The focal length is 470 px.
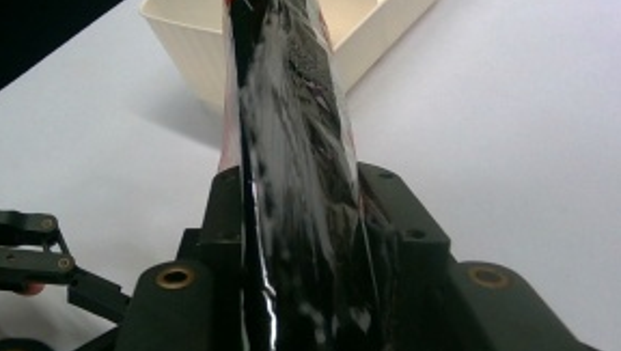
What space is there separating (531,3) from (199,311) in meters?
0.403

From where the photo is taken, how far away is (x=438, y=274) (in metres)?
0.079

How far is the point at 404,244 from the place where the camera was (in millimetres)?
77

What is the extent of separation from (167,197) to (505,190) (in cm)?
21.9

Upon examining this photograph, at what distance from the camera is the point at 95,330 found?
26.8 centimetres

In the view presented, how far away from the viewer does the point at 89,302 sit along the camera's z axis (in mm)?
210

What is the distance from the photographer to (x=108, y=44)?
0.509 metres

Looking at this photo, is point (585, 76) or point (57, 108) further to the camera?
point (57, 108)

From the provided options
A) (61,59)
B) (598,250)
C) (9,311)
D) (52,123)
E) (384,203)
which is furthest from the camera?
(61,59)

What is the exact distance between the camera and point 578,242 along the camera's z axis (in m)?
0.249

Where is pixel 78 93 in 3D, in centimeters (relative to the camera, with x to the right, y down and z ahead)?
(-23.4, -8.3, 45.2)

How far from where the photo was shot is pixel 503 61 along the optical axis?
348 mm

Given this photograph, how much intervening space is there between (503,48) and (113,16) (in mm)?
444

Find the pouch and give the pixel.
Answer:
(296, 199)

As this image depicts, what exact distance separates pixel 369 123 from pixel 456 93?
0.206 feet

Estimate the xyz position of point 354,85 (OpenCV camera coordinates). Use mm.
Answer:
(33, -69, 364)

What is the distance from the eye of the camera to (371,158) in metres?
0.312

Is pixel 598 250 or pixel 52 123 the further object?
pixel 52 123
